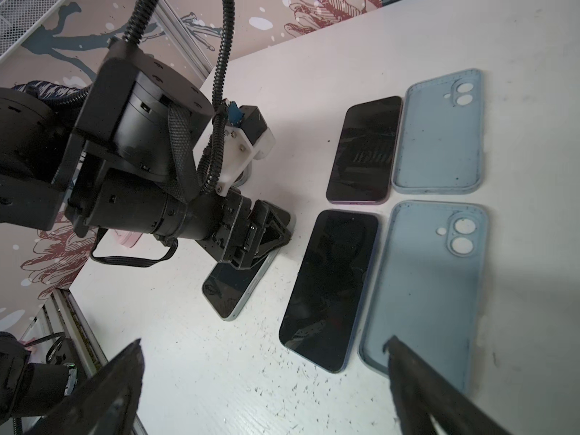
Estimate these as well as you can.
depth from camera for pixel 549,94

That's 0.256 m.

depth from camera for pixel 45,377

That's 0.336 m.

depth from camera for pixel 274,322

That's 0.271 m.

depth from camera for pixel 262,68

That's 0.578 m.

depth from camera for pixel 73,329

That's 0.451 m.

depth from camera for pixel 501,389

That's 0.180 m.

